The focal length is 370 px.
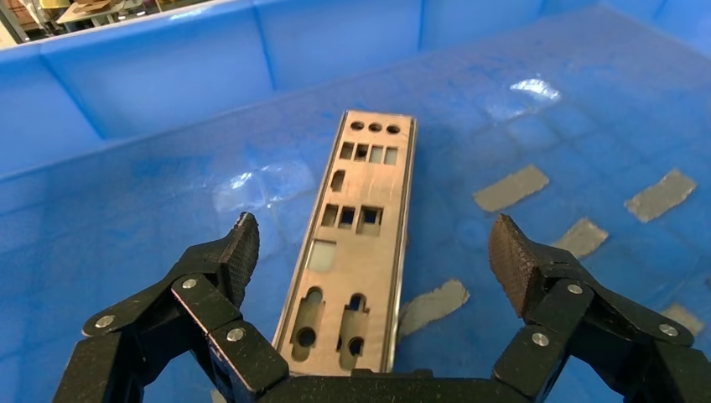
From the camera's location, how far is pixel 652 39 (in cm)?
34.4

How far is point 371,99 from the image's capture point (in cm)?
30.8

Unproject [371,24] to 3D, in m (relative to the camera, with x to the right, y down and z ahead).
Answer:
(0.012, -0.149, 0.299)

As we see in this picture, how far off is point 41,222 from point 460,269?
0.903ft

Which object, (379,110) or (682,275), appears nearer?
(682,275)

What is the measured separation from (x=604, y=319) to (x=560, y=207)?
14.6 centimetres

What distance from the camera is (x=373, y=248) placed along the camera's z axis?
0.198m

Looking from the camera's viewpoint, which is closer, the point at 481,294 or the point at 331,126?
the point at 481,294

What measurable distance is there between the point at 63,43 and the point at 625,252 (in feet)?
1.209

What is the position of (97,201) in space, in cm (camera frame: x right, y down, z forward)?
(-18.0, -0.3, 25.1)

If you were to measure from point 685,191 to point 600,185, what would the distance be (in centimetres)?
5.2

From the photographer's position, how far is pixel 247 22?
10.21 inches

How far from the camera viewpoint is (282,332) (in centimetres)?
17.0

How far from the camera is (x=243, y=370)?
3.07 inches

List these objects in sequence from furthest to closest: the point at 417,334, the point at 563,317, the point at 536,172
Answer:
the point at 536,172
the point at 417,334
the point at 563,317

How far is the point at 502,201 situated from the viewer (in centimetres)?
23.8

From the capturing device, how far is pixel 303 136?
11.12 inches

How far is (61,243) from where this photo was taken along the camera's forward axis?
232 millimetres

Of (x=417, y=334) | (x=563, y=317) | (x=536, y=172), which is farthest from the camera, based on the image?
(x=536, y=172)

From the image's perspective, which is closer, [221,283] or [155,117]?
[221,283]

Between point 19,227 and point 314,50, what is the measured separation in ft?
0.796

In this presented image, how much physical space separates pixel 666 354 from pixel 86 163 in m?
0.342

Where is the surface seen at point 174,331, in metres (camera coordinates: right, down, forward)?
(-0.052, 0.036, 0.103)
